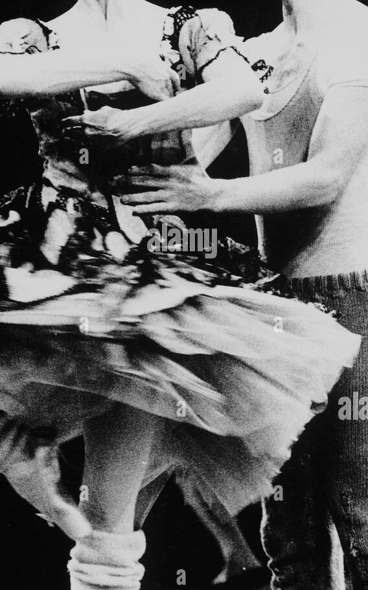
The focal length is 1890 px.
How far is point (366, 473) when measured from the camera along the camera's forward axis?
16.3 ft

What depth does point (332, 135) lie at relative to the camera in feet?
16.1

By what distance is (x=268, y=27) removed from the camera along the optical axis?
200 inches

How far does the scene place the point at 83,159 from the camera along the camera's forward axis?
503cm

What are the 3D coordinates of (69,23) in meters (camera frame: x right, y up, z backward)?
(-0.31, 0.73, -5.08)

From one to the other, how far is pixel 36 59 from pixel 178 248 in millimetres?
627

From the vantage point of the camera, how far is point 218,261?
5054 millimetres

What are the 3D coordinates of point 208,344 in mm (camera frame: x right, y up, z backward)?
(64, -128, -4861)

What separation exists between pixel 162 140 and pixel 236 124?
200mm

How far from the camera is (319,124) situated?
493 cm

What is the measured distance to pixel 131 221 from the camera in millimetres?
5029

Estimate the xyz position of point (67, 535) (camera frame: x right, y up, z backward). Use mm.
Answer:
(-312, -640, -5047)

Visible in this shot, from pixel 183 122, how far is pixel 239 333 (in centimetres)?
58

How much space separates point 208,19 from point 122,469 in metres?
1.23

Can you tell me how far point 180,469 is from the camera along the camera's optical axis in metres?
4.99

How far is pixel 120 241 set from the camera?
5002 millimetres

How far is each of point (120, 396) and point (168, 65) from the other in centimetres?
90

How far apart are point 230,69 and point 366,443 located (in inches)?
41.5
